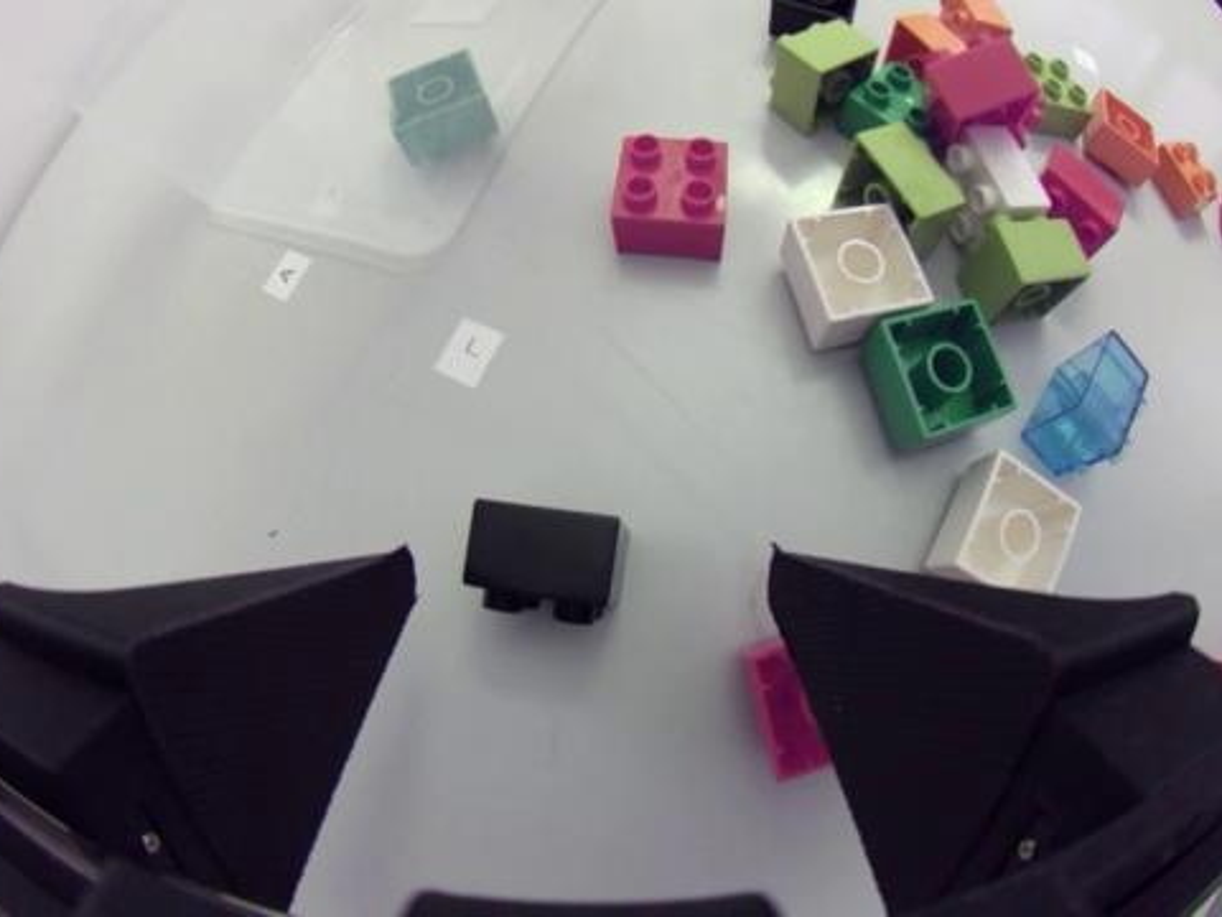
> How wide is the black brick where the fingers would close on it?
0.8 in
> Tell me the actual length of the black brick.
1.3 in
> How far back from the lens is the black brick?
4.6 in
